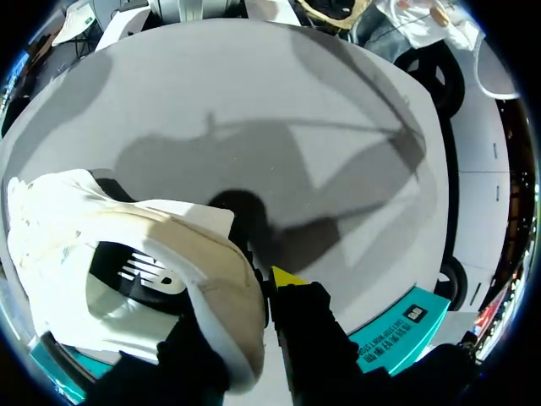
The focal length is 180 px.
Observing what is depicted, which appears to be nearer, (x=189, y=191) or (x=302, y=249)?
(x=189, y=191)

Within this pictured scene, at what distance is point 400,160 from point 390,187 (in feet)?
0.23

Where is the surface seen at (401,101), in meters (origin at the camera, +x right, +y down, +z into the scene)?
(0.319, -0.237, 0.279)

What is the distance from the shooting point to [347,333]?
0.27 m

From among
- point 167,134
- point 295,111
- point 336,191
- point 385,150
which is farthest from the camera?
point 385,150

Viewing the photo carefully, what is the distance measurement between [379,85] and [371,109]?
8.9 centimetres

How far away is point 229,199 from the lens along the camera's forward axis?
19.3 cm

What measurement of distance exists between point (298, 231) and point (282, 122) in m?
0.14

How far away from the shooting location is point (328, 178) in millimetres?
225

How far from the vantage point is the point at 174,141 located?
0.17m

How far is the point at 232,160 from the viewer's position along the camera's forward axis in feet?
0.63

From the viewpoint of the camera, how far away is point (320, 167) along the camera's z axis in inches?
8.73

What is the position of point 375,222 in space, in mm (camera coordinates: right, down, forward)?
(184, 32, 257)

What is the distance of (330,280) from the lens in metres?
0.24

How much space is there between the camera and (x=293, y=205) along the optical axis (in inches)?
8.42

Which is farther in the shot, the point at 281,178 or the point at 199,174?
the point at 281,178

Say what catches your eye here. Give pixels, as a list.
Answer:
- shoe [168, 262]

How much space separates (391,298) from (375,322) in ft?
0.23
